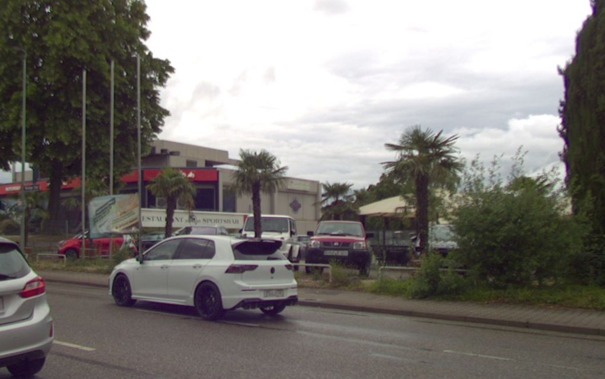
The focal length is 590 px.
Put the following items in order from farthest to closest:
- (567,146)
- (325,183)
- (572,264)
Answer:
(325,183)
(567,146)
(572,264)

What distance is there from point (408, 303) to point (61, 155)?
20.7 meters

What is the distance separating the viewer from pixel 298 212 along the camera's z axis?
176 feet

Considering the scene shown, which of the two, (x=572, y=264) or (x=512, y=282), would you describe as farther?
(x=572, y=264)

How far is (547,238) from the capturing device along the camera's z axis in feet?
42.0

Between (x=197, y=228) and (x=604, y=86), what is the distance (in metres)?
22.0

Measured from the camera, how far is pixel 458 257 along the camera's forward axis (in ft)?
46.2

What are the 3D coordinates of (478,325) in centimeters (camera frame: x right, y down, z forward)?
(293, 224, 1040)

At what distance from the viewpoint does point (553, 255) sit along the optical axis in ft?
42.4

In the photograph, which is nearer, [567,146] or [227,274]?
[227,274]

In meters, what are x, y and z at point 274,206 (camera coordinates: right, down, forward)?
(-2.46, 1.40, 49.97)

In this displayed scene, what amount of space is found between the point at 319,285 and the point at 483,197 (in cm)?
520

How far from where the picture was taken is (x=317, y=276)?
33.0ft

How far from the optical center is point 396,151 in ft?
49.6

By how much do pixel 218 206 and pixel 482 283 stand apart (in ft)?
105

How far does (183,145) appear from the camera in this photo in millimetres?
56400

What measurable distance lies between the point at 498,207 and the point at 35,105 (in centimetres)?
2261

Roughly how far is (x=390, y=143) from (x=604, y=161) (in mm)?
4649

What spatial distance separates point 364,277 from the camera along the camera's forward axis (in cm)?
1648

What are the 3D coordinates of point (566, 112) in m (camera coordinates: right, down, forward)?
(6.21, -1.75, 15.23)

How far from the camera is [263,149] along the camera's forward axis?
1813 cm

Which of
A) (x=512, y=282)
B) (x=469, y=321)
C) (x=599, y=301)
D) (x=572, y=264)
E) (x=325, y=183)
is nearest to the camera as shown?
(x=469, y=321)
